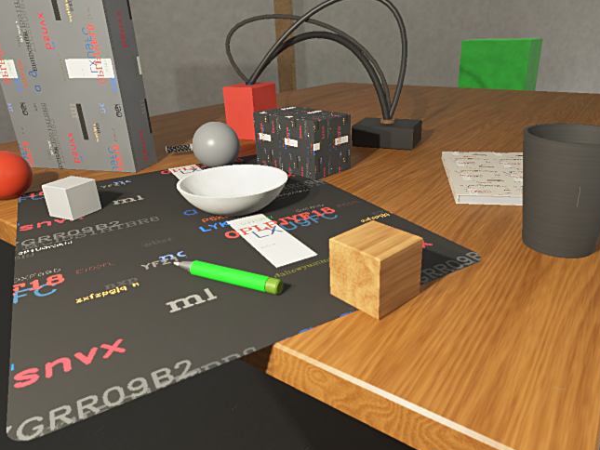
How much distance separates the camera from the cup seen at 570,184? Tell me briefly. Answer: Estimated at 13.0 inches.
Is the spot at pixel 83,387 or is the box seen at 303,140 the farther one from the camera? Tell me briefly. Answer: The box seen at 303,140 is further away.
Given 100 inches, is the spot at pixel 162,121 nearer the camera than that? True or false? Answer: true
